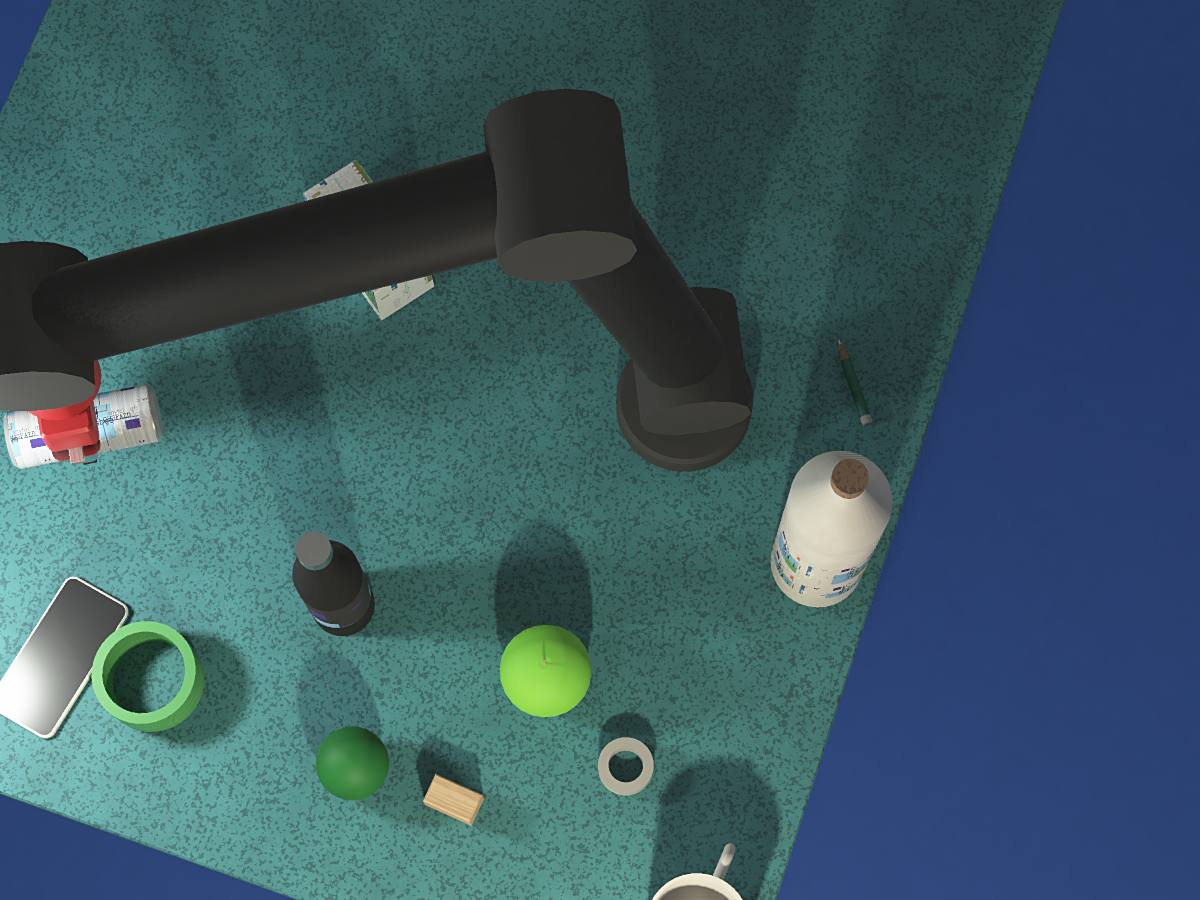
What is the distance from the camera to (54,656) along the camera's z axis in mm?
2149

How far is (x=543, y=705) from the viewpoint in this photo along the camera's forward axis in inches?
81.95

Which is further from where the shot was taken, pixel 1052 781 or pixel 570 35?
pixel 1052 781

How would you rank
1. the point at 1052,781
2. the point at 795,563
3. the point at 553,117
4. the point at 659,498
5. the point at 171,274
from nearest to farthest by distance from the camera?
1. the point at 553,117
2. the point at 171,274
3. the point at 795,563
4. the point at 659,498
5. the point at 1052,781

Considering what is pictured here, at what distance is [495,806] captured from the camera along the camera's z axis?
83.37 inches

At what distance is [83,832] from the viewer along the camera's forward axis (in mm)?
3005

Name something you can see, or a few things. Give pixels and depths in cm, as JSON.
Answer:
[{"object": "bottle", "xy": [830, 527], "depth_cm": 192.6}]

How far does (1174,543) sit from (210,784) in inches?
59.62

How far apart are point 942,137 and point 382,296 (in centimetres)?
58.5

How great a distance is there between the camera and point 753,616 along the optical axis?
2.17 metres

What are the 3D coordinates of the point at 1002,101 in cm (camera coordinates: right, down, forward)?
(40.5, -35.0, 230.8)

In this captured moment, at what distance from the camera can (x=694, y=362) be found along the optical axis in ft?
6.51

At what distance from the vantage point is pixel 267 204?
7.481 ft

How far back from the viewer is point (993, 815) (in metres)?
3.01

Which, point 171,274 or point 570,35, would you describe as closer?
point 171,274

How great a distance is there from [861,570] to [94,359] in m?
0.71

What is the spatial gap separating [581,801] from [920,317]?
22.67 inches

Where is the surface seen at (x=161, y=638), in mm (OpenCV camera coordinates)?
(-409, 176, 2141)
